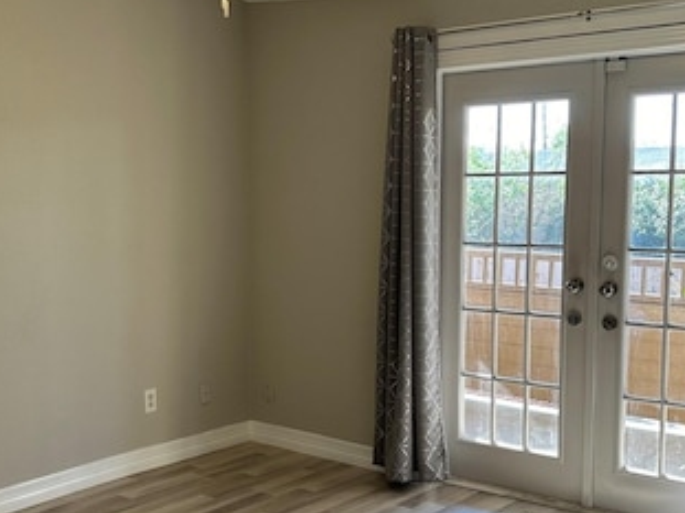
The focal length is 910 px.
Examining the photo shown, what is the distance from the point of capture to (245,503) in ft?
14.7

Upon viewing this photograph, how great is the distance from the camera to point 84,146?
456 centimetres

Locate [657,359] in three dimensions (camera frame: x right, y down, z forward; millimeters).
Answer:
(1413, 476, 4325)

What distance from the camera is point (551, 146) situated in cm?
458

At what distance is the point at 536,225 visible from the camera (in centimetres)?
463

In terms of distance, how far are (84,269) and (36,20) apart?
1241 millimetres

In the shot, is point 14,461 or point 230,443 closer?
point 14,461

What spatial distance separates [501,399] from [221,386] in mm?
1674

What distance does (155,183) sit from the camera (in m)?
4.98

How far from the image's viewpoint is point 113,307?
4736mm

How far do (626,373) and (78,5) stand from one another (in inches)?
125

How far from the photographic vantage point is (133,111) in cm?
483

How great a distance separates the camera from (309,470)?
5094mm

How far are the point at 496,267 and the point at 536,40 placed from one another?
1.12 metres

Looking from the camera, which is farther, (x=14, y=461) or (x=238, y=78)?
(x=238, y=78)

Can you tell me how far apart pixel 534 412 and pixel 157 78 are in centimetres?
266

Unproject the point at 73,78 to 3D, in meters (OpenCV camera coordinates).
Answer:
(-1.35, -0.89, 4.49)

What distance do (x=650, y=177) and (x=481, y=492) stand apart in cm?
176

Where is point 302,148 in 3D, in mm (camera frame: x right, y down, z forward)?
(-240, -625, 5356)

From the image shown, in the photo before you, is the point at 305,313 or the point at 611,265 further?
the point at 305,313

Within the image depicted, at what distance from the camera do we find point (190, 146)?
205 inches
